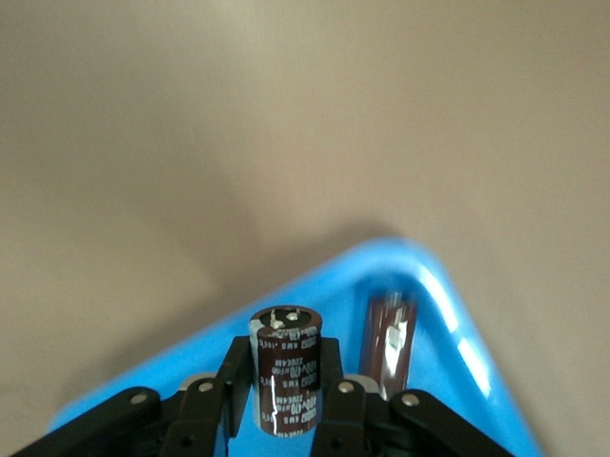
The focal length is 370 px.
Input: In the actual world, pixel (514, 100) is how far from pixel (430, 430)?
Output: 0.206 metres
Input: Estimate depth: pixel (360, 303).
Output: 0.230 metres
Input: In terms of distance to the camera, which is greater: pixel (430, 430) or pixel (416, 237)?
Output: pixel (416, 237)
